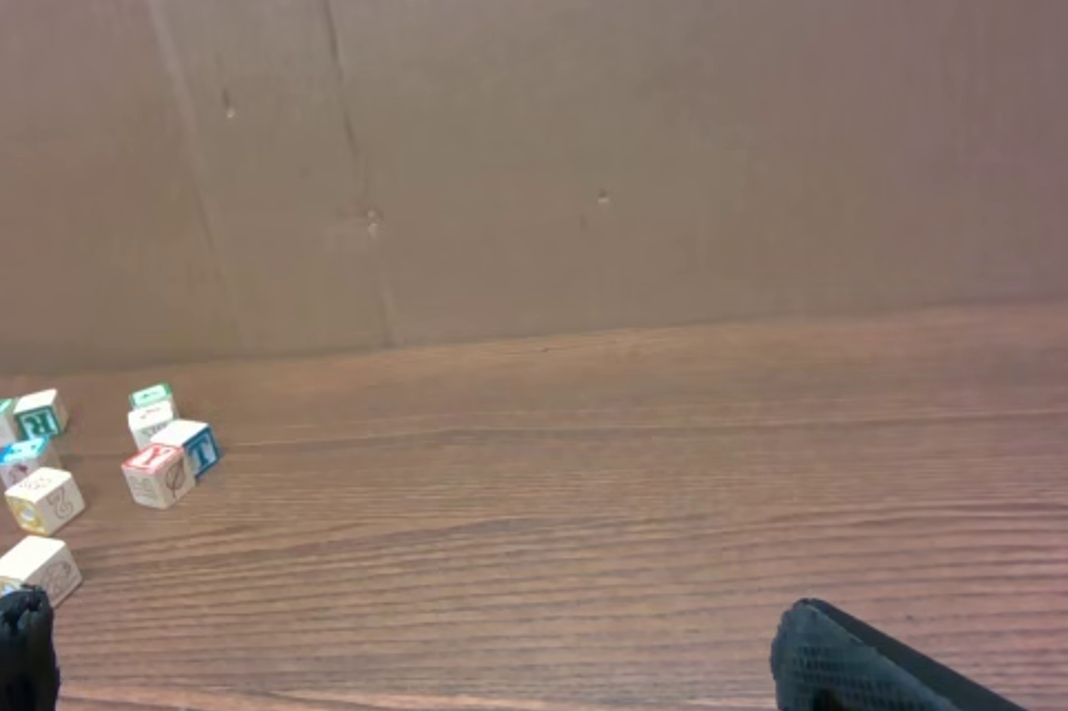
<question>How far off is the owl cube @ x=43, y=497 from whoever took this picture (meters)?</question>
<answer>0.454</answer>
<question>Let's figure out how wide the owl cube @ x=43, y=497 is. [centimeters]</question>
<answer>4.2</answer>
